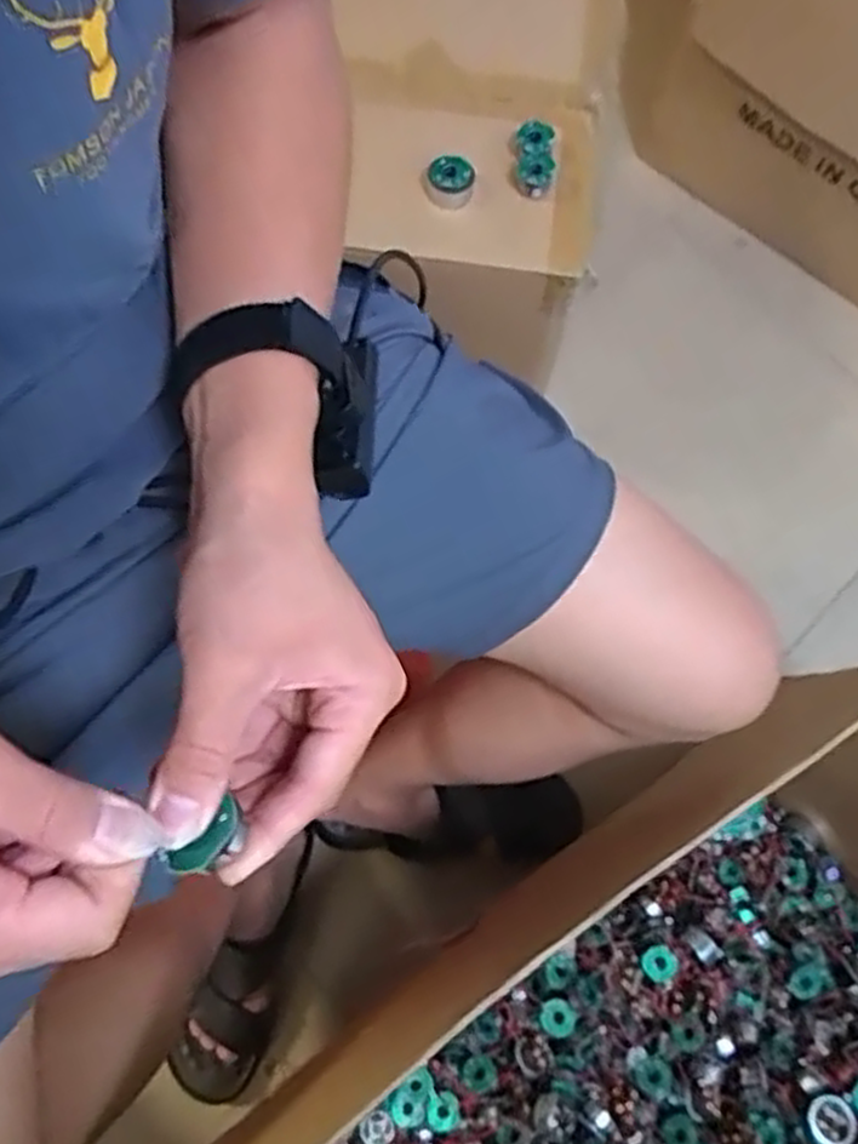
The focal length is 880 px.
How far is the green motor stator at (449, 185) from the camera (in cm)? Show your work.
Edge pixels: (449, 154), (449, 208)
Real span ~ 4.5 cm
Span in pixels = 208 - 154 = 54 px
Depth = focal length * real span / span in pixels = 880 * 4.5 / 54 = 73.3 cm
